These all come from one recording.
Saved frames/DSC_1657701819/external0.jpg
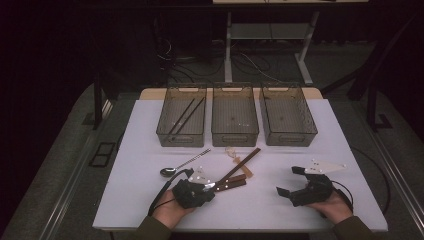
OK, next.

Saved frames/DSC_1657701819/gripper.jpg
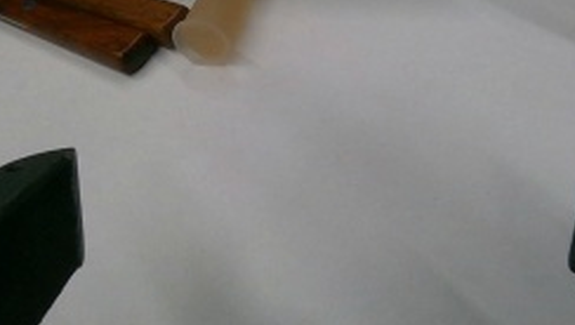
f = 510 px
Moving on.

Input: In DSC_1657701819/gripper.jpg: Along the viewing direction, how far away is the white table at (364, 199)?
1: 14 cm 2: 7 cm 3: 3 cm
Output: 1: 14 cm
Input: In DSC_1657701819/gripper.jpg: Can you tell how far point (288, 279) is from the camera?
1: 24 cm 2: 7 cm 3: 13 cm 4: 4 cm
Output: 3: 13 cm
